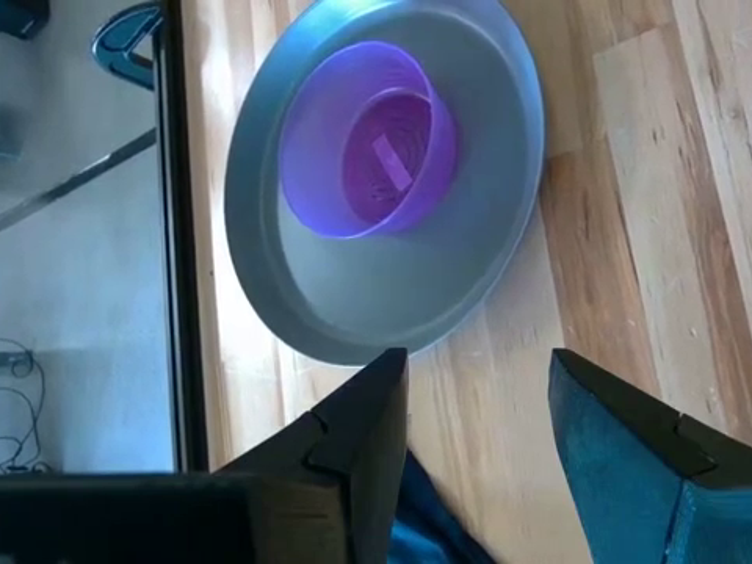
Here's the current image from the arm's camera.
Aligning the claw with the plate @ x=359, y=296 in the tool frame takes 6.7 centimetres left and 7.1 centimetres down.
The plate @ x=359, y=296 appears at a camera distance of 35.2 centimetres.
